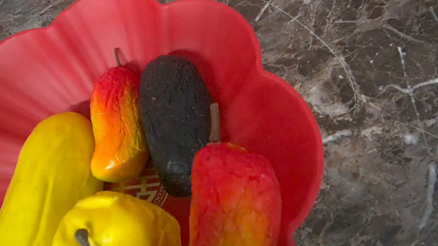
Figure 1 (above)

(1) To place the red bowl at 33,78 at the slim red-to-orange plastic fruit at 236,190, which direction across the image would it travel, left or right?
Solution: right
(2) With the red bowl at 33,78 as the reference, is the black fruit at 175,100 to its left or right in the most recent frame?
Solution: right
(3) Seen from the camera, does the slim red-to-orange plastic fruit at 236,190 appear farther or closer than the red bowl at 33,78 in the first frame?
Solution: closer
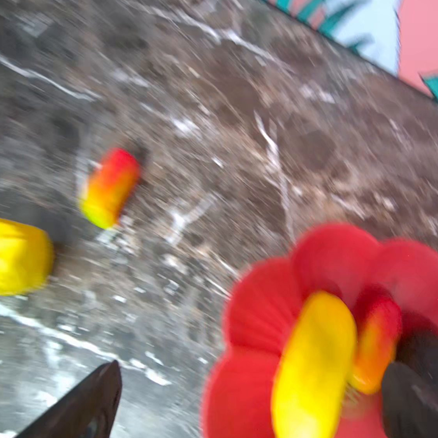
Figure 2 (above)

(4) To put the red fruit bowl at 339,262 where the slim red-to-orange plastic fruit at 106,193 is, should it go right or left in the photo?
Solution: left
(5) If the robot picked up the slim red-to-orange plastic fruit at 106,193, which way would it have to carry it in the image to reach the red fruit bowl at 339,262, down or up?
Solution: down
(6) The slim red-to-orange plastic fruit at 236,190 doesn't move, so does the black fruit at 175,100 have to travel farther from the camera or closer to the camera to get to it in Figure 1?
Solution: closer
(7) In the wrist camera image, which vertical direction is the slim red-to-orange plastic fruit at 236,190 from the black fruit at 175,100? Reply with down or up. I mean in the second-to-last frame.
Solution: down
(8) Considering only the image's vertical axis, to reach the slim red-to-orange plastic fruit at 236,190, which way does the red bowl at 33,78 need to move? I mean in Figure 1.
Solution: down
